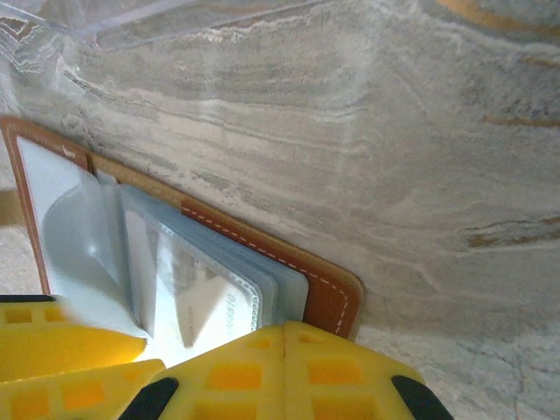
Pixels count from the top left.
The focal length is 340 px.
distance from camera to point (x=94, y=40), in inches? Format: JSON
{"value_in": 4}
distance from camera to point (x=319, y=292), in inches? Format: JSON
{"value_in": 3}
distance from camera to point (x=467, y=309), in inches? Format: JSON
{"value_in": 3}
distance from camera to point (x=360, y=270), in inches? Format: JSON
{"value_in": 3}
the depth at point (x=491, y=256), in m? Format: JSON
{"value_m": 0.06}
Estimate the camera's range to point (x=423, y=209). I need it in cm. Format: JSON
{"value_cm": 7}
